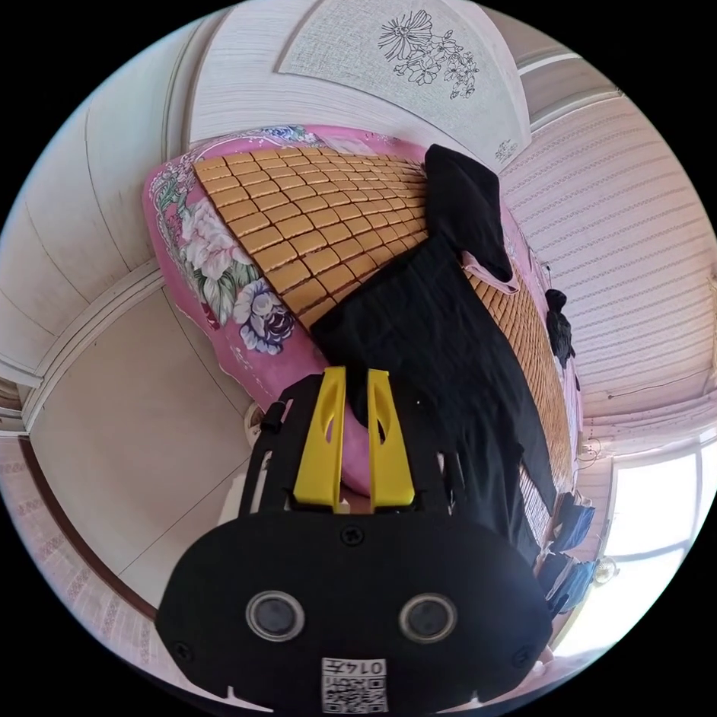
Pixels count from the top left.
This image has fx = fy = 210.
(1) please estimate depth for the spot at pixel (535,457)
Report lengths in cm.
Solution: 36.7 cm
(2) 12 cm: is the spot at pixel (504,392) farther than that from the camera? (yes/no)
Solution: yes
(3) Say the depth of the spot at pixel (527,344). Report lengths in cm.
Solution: 46.5 cm
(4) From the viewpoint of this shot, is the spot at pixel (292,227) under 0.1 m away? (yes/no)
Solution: no
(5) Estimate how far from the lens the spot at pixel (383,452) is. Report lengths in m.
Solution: 0.073 m
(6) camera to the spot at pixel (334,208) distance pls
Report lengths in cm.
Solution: 21.4 cm
